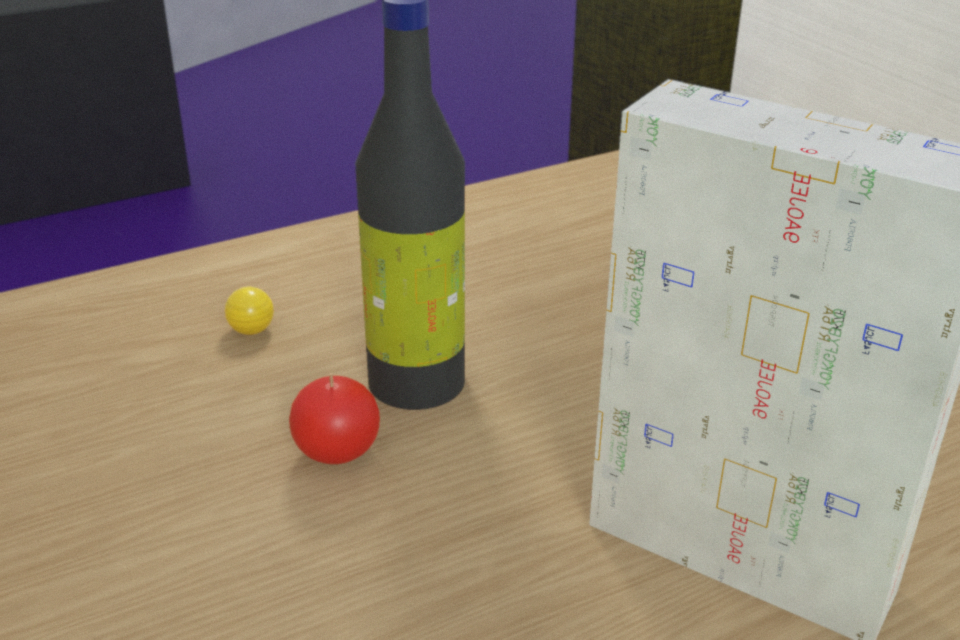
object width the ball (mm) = 38
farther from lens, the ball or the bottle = ball
